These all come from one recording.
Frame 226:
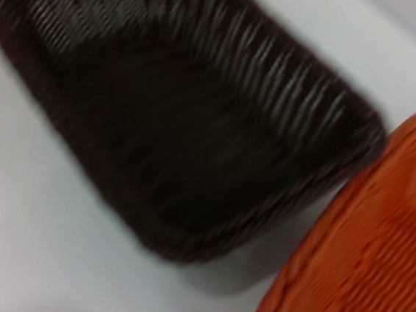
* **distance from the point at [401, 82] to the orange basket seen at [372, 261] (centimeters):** 19.4
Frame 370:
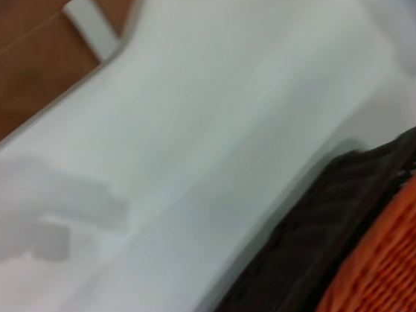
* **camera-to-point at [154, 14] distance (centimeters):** 29.5
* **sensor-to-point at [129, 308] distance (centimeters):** 28.3
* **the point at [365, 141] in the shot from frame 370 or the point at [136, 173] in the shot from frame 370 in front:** point at [136, 173] in the shot from frame 370
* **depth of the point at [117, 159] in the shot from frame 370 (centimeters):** 28.3
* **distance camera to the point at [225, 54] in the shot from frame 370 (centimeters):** 31.7
